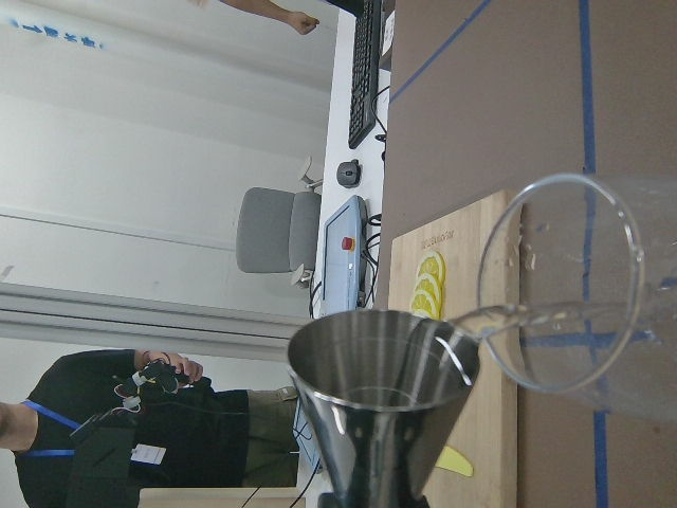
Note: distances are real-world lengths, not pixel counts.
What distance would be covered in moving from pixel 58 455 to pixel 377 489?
63.77 inches

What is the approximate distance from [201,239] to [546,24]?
2.332 meters

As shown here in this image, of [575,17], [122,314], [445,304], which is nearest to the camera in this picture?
[575,17]

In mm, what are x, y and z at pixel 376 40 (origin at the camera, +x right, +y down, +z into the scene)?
(90, -528, 1203)

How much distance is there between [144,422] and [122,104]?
179.2 cm

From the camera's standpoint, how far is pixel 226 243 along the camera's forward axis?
2642 mm

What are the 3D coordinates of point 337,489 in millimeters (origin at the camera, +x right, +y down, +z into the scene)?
(0, 79, 167)

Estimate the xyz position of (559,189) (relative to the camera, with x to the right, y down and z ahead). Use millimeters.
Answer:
(65, -20, 145)

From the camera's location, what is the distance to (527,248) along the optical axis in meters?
0.172

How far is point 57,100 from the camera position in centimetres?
247.5

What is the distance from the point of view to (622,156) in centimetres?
36.0

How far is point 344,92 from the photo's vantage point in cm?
143.4

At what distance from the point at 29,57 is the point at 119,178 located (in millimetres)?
744

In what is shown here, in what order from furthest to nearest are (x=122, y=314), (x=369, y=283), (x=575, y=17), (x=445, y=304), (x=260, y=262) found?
(x=260, y=262), (x=369, y=283), (x=122, y=314), (x=445, y=304), (x=575, y=17)

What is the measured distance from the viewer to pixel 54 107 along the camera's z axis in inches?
97.02

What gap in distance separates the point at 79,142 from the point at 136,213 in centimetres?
45.1

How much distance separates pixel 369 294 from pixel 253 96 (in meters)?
2.072

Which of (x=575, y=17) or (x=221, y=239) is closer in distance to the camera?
(x=575, y=17)

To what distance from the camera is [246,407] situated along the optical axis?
1.577 metres

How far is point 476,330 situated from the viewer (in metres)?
0.169

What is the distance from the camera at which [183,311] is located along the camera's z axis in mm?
618

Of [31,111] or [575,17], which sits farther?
[31,111]
